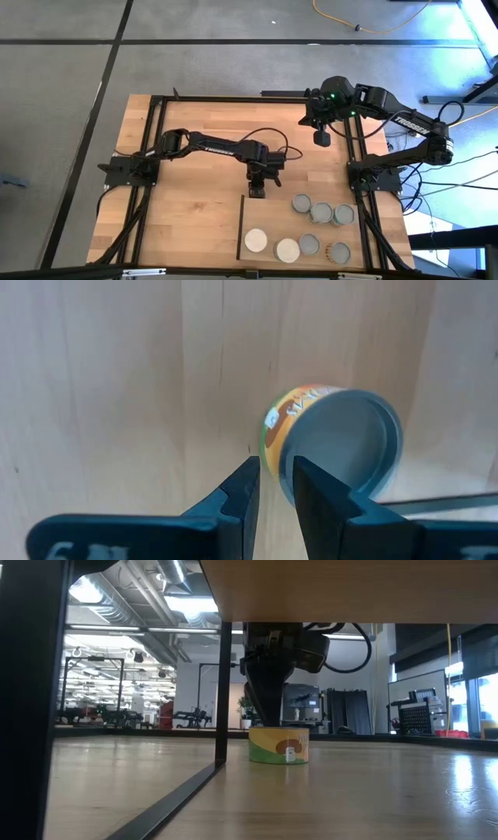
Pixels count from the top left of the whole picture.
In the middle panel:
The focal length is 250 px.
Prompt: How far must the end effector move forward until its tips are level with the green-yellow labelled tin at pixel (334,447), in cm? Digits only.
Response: 3

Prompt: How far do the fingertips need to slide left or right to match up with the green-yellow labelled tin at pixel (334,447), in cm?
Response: right by 3

